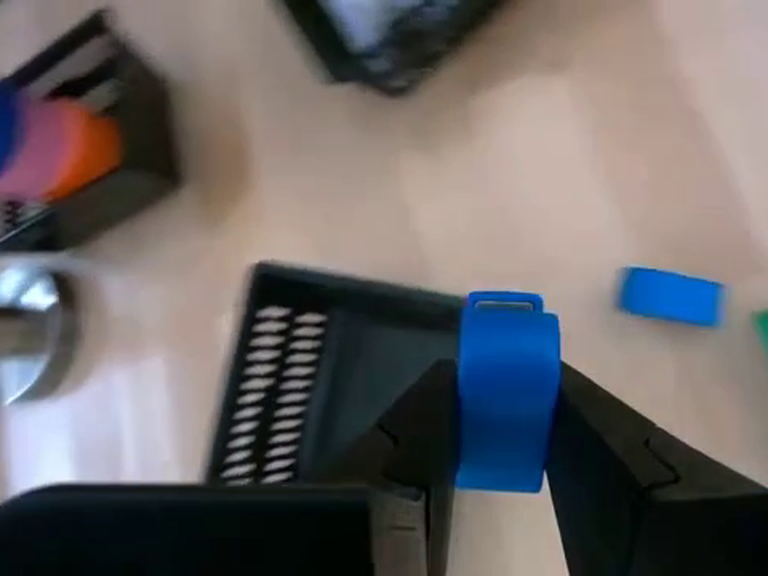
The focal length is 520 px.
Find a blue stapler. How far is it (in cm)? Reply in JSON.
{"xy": [506, 389], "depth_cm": 8.7}
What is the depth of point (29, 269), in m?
0.36
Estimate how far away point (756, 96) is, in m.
0.22
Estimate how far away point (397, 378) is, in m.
0.26
